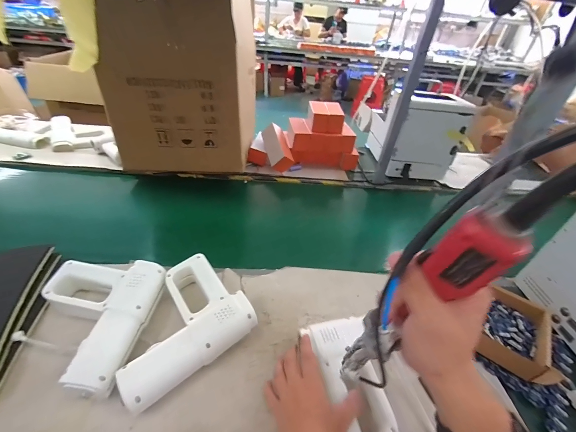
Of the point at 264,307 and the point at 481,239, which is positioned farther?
the point at 264,307

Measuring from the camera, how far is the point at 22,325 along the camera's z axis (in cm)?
44.7

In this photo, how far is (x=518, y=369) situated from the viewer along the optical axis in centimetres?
45.4

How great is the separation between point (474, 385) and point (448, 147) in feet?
2.90

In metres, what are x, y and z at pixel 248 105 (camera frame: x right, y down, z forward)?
(-0.142, -0.396, 0.975)

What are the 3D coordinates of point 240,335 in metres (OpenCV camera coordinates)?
(-0.078, 0.198, 0.451)

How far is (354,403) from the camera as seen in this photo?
14.85 inches

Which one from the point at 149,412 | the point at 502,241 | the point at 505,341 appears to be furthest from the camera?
the point at 505,341

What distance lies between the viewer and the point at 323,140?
96.3 cm

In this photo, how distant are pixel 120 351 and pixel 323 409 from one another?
0.996 feet

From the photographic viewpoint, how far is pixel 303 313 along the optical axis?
53.2cm

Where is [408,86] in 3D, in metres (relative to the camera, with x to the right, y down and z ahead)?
(0.340, -0.366, 0.768)

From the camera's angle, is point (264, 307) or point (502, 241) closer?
point (502, 241)

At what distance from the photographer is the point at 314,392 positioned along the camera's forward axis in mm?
353

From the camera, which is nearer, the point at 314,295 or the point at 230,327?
the point at 230,327

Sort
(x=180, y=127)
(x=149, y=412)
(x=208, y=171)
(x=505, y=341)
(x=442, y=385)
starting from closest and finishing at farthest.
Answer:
(x=442, y=385)
(x=149, y=412)
(x=505, y=341)
(x=180, y=127)
(x=208, y=171)

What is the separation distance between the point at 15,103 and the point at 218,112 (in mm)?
1870

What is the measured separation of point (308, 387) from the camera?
35.4cm

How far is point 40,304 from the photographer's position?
0.48 m

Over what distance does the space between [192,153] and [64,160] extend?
0.50 meters

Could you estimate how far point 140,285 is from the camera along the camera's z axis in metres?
0.48

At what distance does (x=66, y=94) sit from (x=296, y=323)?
1.85 metres

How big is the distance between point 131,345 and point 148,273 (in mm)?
119
